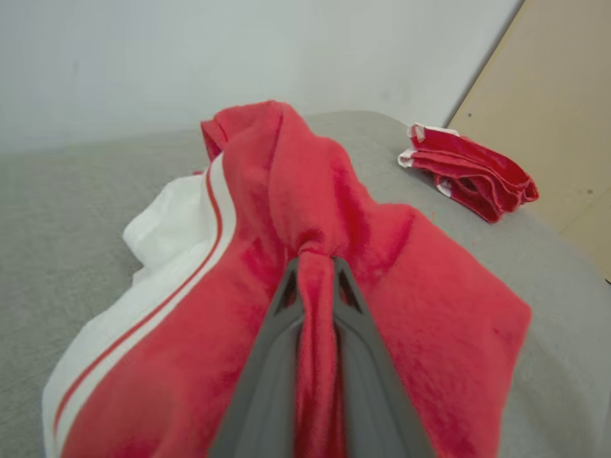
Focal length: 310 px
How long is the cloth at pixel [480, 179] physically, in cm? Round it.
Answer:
About 15 cm
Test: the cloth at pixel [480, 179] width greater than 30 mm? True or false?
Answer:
True
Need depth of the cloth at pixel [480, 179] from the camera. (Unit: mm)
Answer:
About 351 mm
